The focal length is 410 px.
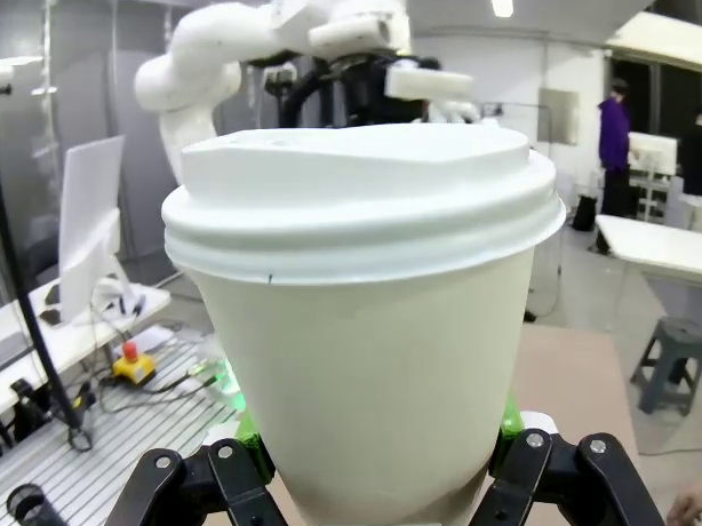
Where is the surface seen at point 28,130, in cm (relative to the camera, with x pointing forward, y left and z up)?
(202.7, 209.8, 87.6)

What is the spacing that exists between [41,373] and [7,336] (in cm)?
25.3

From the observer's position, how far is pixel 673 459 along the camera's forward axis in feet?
4.396

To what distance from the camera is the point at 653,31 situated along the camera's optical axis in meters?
3.882

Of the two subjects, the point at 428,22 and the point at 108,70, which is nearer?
the point at 108,70

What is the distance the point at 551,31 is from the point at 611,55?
3.050 feet

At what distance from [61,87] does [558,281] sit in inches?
161.44

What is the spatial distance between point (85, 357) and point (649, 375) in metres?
2.680

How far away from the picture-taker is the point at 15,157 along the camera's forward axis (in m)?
1.971

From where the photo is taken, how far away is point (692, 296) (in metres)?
2.855

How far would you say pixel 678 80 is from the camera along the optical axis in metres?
3.984

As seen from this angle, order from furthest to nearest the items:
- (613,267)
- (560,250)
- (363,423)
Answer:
1. (560,250)
2. (613,267)
3. (363,423)

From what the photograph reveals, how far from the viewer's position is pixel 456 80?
0.322 meters

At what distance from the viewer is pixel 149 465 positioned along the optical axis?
0.084 m

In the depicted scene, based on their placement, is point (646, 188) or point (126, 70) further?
point (646, 188)

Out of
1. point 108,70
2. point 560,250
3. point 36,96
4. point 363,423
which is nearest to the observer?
point 363,423

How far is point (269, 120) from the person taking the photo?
3.840 meters

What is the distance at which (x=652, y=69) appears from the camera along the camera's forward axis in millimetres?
4131

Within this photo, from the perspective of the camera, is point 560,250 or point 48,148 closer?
point 48,148

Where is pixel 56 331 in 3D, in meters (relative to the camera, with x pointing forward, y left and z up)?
(0.892, 0.774, -0.172)

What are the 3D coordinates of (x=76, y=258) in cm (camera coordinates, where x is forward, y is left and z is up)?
(77.2, 59.9, 1.3)

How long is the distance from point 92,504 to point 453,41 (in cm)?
644.6

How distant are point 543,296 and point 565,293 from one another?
22.3 centimetres
